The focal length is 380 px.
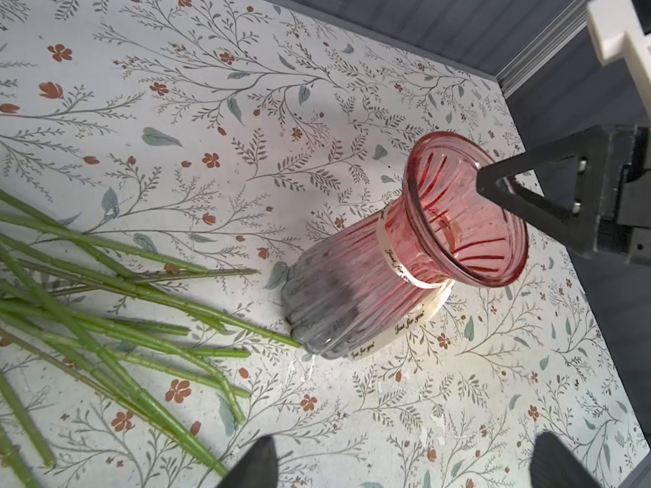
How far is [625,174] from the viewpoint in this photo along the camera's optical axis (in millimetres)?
171

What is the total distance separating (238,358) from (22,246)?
6.49 inches

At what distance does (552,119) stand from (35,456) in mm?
867

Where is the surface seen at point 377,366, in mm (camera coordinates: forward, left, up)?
(395, -57, -119)

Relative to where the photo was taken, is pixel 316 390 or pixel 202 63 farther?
pixel 202 63

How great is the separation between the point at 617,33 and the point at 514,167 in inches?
3.24

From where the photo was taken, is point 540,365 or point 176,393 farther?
point 540,365

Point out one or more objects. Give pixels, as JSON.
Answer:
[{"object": "cream ribbon", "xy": [391, 255]}, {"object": "pink vase", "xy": [332, 286]}]

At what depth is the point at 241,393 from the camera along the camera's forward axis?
335mm

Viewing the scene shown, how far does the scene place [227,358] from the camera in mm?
343

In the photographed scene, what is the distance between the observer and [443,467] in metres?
0.38

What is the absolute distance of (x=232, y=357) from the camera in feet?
1.13

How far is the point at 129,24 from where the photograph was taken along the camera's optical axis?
16.71 inches

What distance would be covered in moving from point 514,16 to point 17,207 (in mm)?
758

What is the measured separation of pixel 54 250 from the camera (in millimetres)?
327

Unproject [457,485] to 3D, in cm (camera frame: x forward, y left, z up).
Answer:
(38.1, -13.9, -23.5)

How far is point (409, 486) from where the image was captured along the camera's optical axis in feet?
1.18

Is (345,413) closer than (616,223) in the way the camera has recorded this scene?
No
